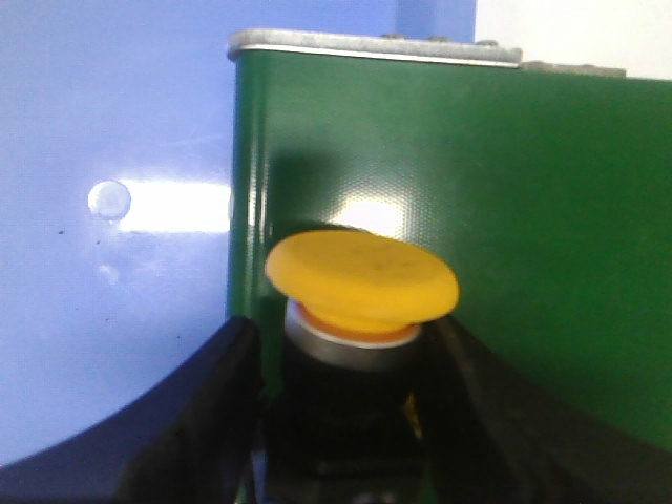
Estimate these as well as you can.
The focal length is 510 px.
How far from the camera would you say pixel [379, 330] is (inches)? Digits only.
4.1
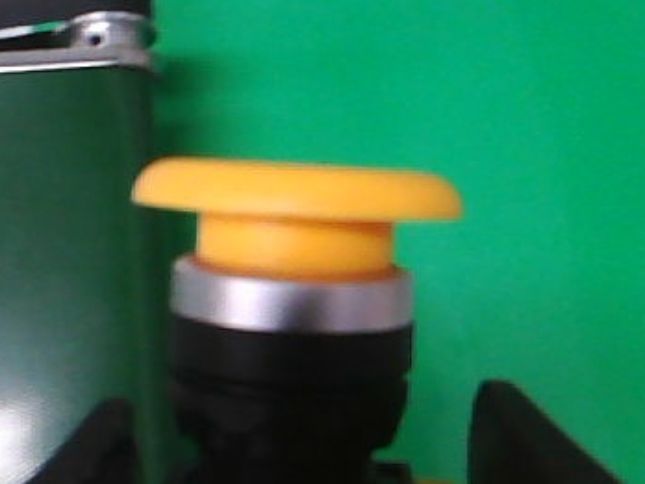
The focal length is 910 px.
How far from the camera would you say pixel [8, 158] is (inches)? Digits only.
8.9
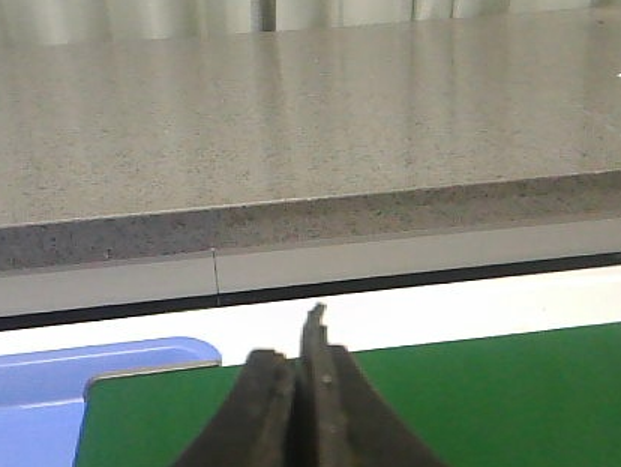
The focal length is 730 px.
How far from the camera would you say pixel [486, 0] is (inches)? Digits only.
47.9
